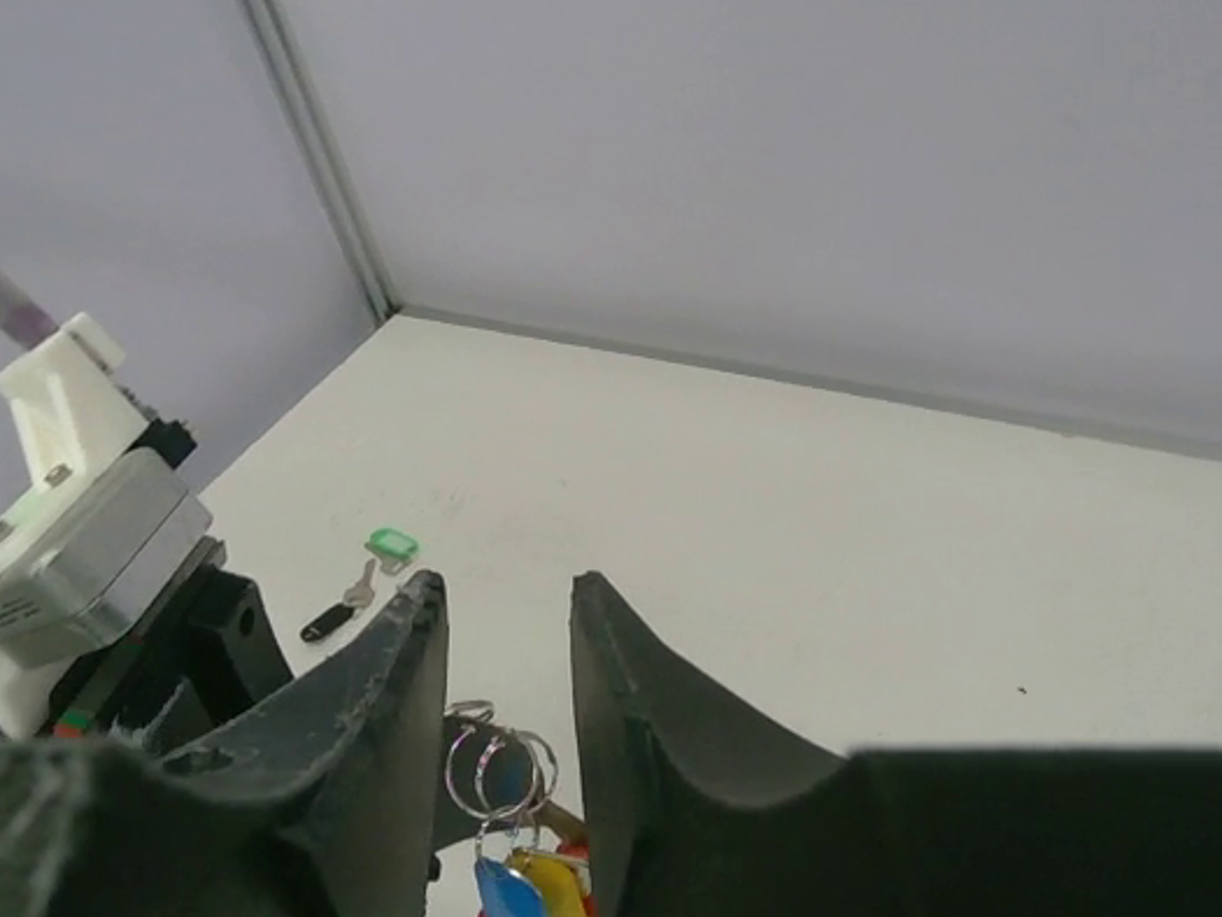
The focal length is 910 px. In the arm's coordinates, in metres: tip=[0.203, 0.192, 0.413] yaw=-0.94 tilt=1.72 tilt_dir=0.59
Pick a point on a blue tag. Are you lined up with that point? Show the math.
Blue tag: pixel (510, 901)
Going straight down, the gripper lands: below the picture
Error right in the picture ≈ -0.032 m
Error up in the picture ≈ 0.004 m
Picture right, in the arm's axes = (cos(yaw), sin(yaw)) = (cos(-0.94), sin(-0.94)) = (0.590, -0.808)
Picture up, in the arm's axes = (-sin(yaw), cos(yaw)) = (0.808, 0.590)
Move = error right × picture right + error up × picture up = -0.032 × (0.590, -0.808) + 0.004 × (0.808, 0.590) = (-0.016, 0.028) m
Goal = tip + move = (0.203, 0.192) + (-0.016, 0.028) = (0.187, 0.220) m
Length of the move = √((-0.016)² + 0.028²) = 0.032 m
Lined up (within 0.02 m)? 0.032 ≥ 0.02, so no
